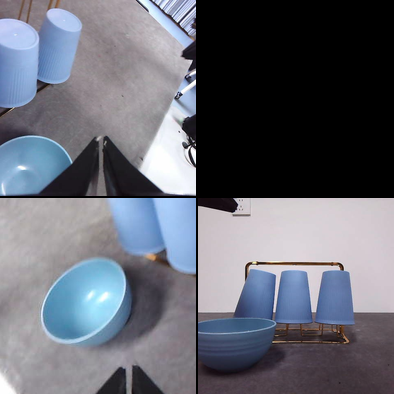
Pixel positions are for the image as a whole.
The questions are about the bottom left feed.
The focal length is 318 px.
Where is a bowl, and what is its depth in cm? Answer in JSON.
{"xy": [86, 302], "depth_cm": 43.6}
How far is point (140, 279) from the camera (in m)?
0.44
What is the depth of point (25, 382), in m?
0.43
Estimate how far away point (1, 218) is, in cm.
73.6
